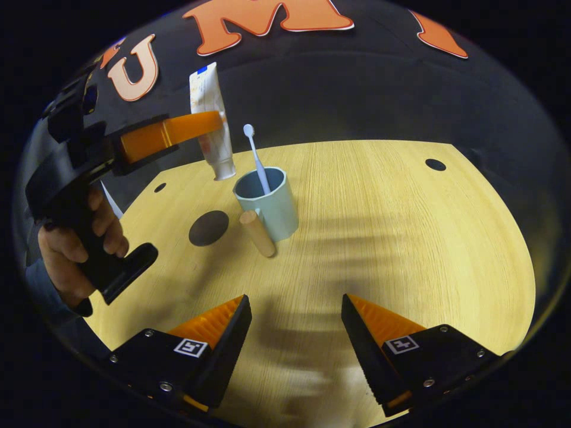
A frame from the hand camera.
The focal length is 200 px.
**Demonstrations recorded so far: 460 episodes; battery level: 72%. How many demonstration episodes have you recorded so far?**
I have recorded 460 episodes so far.

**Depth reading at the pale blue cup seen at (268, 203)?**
0.229 m

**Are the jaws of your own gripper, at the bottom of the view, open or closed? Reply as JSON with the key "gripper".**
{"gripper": "open"}

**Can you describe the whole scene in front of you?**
I'm looking down at a light wooden surface with a pale blue cup on it that has a wooden-looking handle and a toothbrush inside. On the left, a person's hand holds another black and orange gripper, which is gripping a white tube near the cup. Behind the table is a dark backdrop with large orange letters.

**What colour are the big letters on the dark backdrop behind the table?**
Orange with pale edges

